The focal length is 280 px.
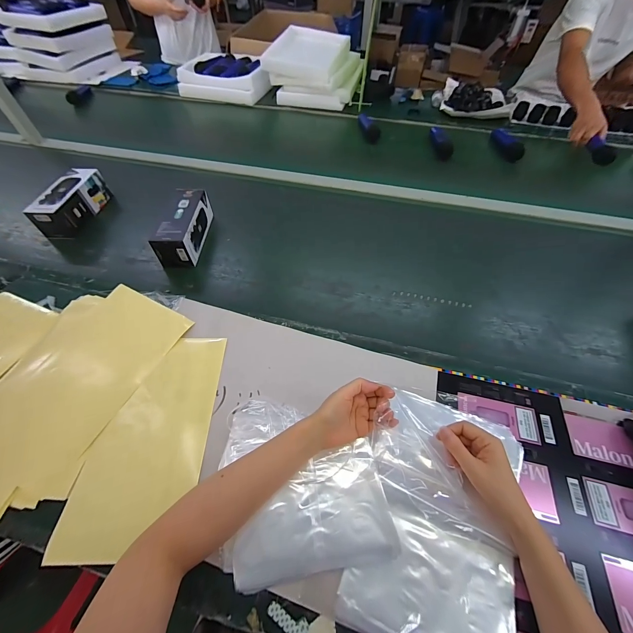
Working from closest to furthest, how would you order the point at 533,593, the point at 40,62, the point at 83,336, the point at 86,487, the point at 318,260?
the point at 533,593
the point at 86,487
the point at 83,336
the point at 318,260
the point at 40,62

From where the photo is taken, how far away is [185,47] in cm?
154.1

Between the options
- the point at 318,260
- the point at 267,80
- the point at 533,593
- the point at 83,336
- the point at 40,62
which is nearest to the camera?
the point at 533,593

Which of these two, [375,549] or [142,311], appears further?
[142,311]

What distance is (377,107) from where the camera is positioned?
1321mm

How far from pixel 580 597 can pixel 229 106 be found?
1724 mm

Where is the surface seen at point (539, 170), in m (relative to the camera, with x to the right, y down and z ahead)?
(0.914, -0.598, 1.154)

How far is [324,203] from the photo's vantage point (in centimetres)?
88.9

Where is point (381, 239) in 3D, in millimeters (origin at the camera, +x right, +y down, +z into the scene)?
(211, -248, 914)

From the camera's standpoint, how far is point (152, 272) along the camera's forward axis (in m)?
0.680

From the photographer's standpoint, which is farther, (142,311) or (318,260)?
(318,260)

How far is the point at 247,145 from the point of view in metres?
1.383

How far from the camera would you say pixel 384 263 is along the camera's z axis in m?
0.940

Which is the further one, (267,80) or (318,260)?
(267,80)

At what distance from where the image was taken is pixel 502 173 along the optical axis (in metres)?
1.029

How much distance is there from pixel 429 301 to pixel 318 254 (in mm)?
488

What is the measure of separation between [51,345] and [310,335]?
0.486m

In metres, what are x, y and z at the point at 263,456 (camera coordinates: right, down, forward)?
(-0.064, 0.170, 0.343)

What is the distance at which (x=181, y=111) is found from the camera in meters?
1.338

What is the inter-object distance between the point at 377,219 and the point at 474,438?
69.9 cm

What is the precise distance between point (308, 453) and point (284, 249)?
2.353 feet

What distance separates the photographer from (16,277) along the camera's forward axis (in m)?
0.620

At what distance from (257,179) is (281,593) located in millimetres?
903
